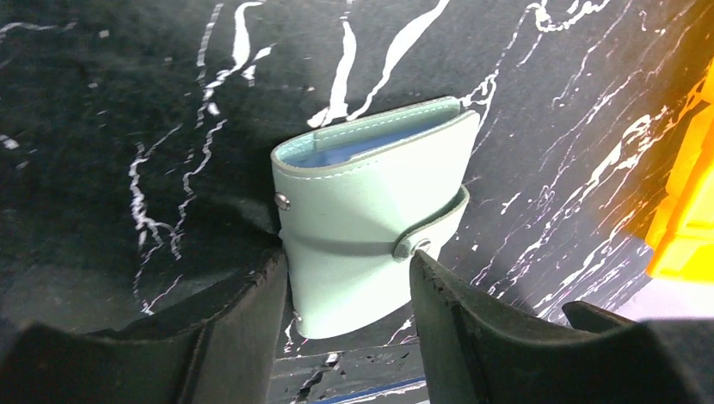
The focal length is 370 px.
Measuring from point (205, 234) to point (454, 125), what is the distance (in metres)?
0.09

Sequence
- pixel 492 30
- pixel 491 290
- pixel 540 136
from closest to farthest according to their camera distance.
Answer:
pixel 492 30
pixel 540 136
pixel 491 290

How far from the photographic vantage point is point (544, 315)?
0.43 metres

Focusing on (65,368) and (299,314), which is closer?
(65,368)

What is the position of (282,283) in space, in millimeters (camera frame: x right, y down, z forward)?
(-26, 28, 129)

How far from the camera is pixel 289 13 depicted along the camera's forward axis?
9.4 centimetres

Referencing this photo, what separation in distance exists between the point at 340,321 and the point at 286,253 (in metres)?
0.05

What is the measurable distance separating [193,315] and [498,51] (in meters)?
0.13

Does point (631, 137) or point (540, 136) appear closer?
point (540, 136)

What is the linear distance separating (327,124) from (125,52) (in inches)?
2.29

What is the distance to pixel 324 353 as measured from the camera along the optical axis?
0.23 metres

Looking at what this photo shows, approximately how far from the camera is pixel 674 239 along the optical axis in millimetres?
325

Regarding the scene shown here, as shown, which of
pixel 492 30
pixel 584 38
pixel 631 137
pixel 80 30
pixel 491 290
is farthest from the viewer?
pixel 491 290

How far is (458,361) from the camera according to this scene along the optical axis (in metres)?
0.07

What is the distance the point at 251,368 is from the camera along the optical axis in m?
0.09

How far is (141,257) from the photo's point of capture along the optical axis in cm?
12.0

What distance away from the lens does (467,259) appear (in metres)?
0.23

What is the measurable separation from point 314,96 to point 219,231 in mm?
57

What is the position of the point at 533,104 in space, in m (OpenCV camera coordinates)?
(0.078, -0.043, 0.165)

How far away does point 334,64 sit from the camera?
108 mm

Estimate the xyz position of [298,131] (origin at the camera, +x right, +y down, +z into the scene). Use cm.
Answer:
(-1.8, -2.2, 11.7)

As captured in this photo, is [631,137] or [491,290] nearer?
[631,137]

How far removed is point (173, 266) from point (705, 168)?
1.031 ft
